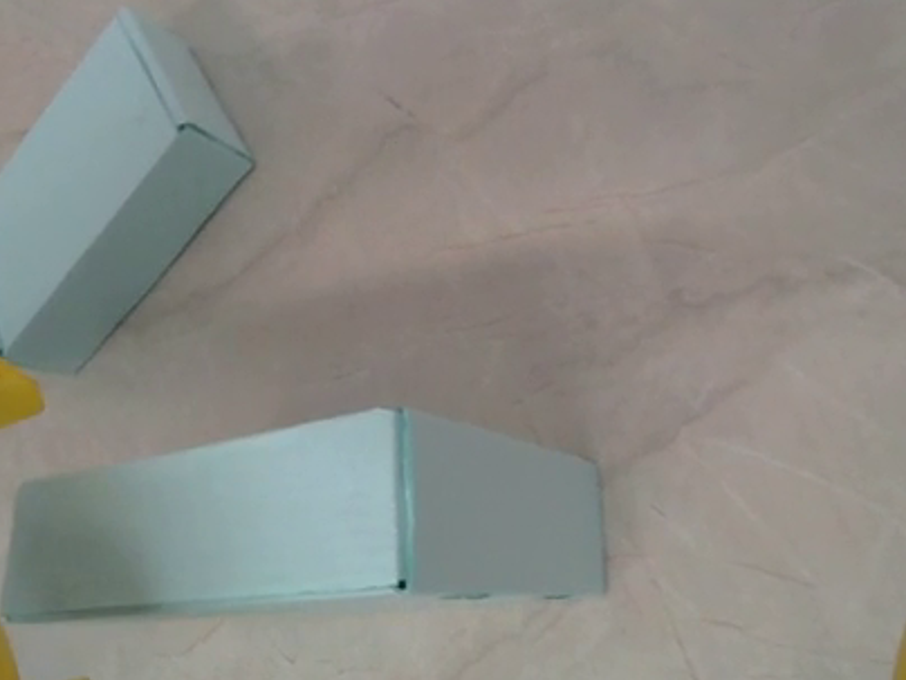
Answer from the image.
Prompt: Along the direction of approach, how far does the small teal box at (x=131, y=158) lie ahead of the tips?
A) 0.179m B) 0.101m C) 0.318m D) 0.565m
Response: C

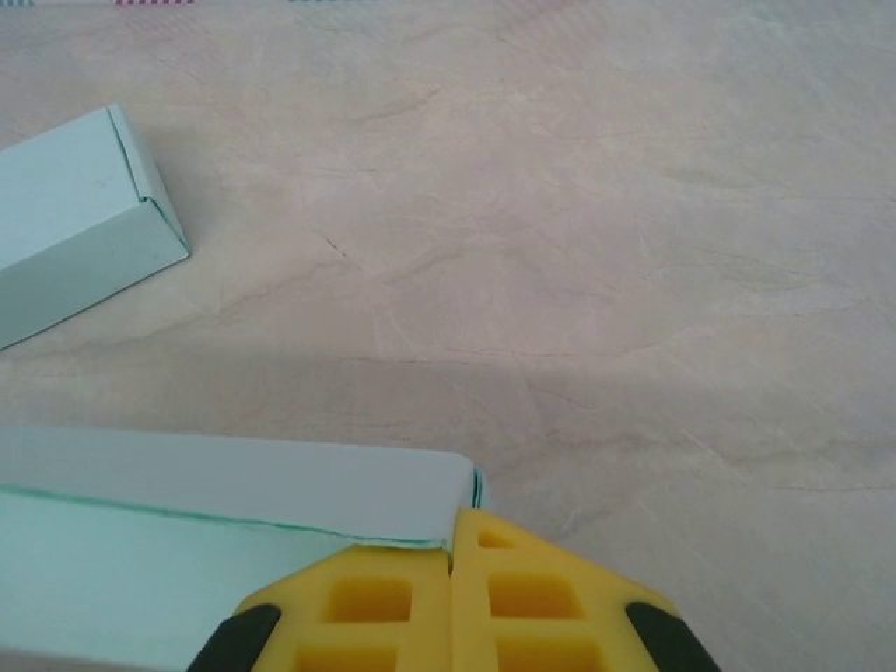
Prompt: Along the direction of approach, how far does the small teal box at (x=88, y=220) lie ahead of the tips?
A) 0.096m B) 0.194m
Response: B

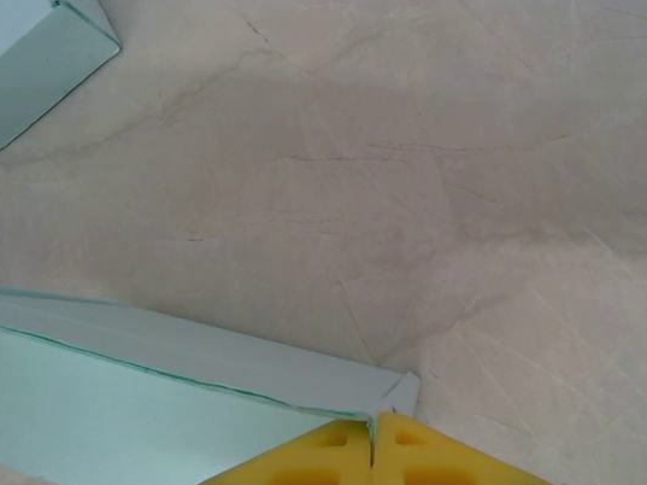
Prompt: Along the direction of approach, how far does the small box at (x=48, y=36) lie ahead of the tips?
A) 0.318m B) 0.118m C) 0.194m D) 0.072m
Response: C

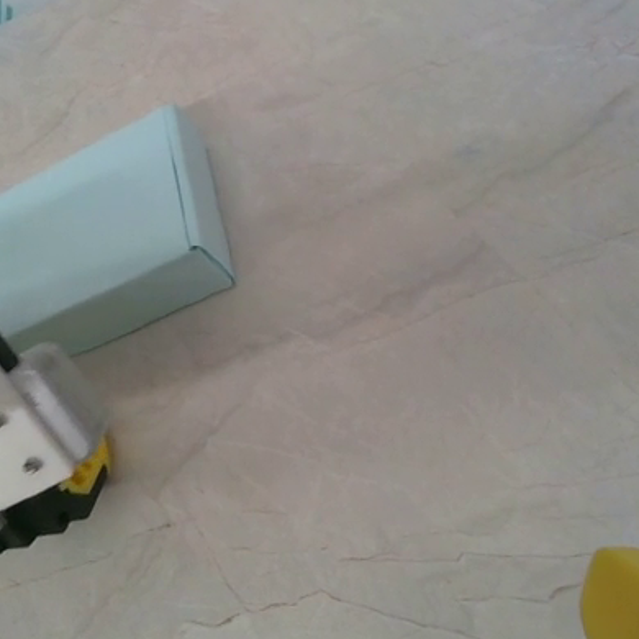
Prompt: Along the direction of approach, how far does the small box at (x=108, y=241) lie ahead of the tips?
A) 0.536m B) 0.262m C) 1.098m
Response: B

